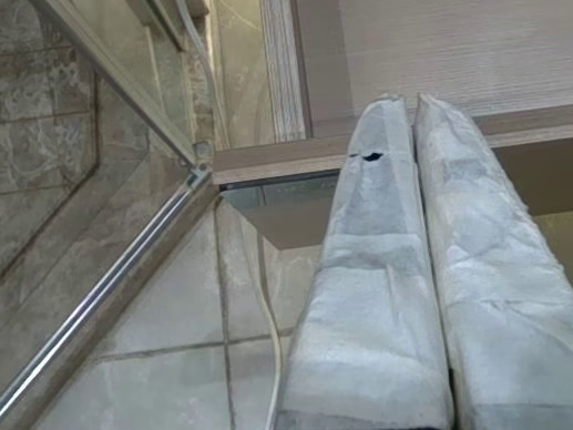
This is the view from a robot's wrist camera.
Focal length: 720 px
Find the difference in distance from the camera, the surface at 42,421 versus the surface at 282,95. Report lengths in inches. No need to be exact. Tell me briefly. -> Depth difference is 14in.
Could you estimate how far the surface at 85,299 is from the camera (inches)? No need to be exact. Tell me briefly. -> 29in or so.
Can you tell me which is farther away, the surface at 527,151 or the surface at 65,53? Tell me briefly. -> I'd go with the surface at 65,53.
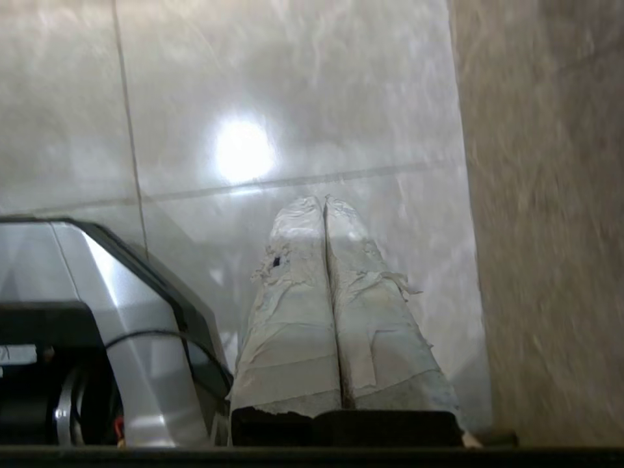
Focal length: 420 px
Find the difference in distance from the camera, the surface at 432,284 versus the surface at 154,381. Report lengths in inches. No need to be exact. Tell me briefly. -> Depth difference is 11in.
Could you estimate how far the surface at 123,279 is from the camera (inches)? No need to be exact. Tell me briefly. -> 18in or so.
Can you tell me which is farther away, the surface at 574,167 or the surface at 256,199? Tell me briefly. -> I'd go with the surface at 256,199.
